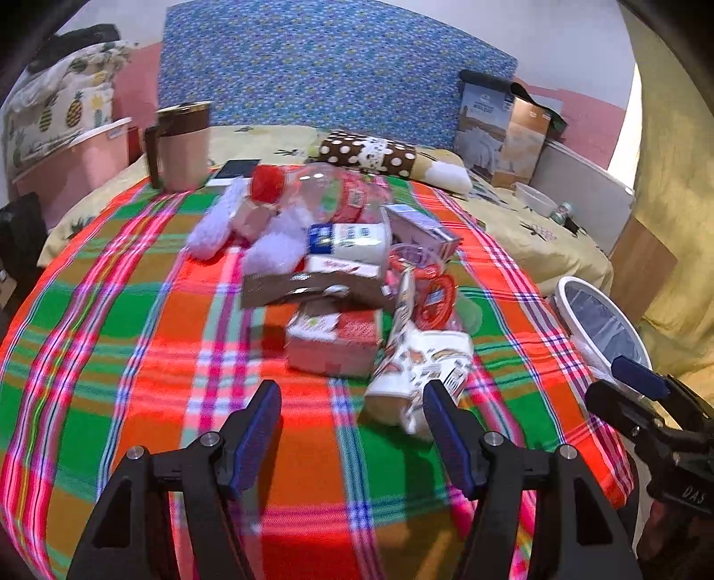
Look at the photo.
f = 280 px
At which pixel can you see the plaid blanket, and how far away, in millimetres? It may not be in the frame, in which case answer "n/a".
<134, 313>, 158 mm
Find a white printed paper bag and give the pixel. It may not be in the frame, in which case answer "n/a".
<420, 365>
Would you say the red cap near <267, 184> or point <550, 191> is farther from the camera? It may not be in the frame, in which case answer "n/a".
Of the red cap near <267, 184> and point <550, 191>, the more remote from the camera is point <550, 191>.
